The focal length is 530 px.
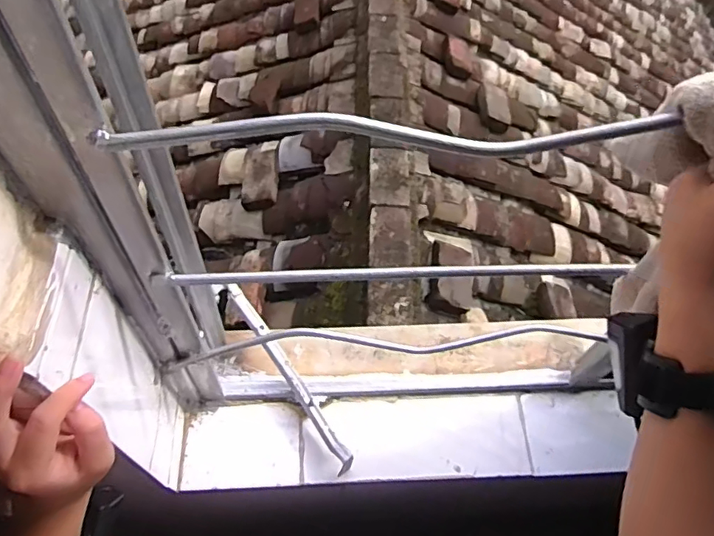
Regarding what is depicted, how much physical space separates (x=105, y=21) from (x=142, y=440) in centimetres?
36.2

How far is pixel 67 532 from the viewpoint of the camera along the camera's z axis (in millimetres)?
364

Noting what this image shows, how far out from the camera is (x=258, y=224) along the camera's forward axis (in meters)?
2.025

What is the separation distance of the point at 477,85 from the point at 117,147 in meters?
2.469

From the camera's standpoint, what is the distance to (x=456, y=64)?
2493 millimetres

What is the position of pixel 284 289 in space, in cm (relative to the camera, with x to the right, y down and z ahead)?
(-24.0, 7.2, 175.9)

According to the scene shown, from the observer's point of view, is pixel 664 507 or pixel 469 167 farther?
pixel 469 167

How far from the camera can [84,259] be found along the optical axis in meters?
0.373

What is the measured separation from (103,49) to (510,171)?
7.188 ft

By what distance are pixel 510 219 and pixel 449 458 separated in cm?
155.9

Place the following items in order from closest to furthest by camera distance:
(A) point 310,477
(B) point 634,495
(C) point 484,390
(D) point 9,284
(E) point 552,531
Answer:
1. (D) point 9,284
2. (B) point 634,495
3. (A) point 310,477
4. (C) point 484,390
5. (E) point 552,531

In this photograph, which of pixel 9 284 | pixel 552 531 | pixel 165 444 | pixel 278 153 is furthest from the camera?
pixel 278 153

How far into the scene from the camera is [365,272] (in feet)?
1.387

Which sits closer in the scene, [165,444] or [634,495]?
[634,495]

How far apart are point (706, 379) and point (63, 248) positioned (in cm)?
39.5

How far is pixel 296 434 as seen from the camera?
0.656 metres

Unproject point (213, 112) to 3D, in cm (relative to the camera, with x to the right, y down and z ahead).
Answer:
(-69.7, -75.4, 259.0)

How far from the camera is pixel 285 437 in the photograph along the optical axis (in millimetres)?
653

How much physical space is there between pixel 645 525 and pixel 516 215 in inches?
72.87

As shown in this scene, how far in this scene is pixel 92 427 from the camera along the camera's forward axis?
1.077ft

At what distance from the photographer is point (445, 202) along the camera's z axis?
1.928 m

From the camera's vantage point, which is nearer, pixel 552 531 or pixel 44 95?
pixel 44 95

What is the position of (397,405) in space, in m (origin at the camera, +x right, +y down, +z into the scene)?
(0.052, 0.176, 0.684)
